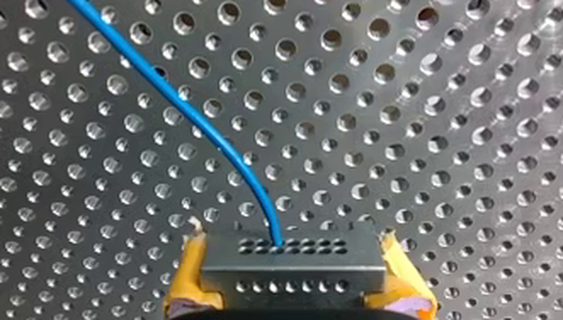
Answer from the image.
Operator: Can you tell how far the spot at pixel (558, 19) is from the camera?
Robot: 8.4 in.
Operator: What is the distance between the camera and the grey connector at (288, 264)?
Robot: 4.8 in.
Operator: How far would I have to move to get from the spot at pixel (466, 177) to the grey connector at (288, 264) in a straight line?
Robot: 6.4 in.
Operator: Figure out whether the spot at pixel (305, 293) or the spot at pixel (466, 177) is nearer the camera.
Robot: The spot at pixel (305, 293).
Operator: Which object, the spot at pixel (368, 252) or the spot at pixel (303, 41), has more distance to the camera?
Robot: The spot at pixel (303, 41).
